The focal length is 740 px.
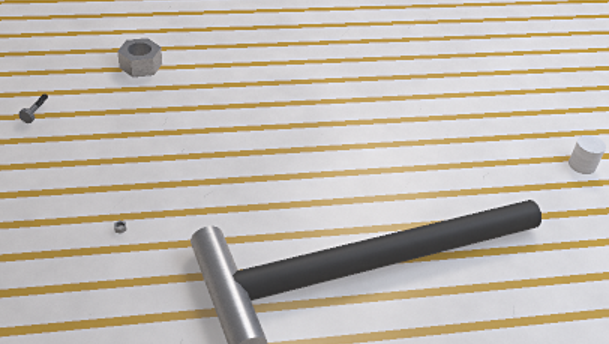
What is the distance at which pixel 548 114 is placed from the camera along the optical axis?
76.3cm

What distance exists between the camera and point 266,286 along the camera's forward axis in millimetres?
545

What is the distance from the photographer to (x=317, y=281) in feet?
1.843

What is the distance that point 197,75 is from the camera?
0.768 metres

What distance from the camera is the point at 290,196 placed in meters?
0.647

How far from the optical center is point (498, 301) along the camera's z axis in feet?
1.892

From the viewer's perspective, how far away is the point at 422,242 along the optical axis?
58.6 centimetres

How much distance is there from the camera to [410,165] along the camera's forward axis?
688mm
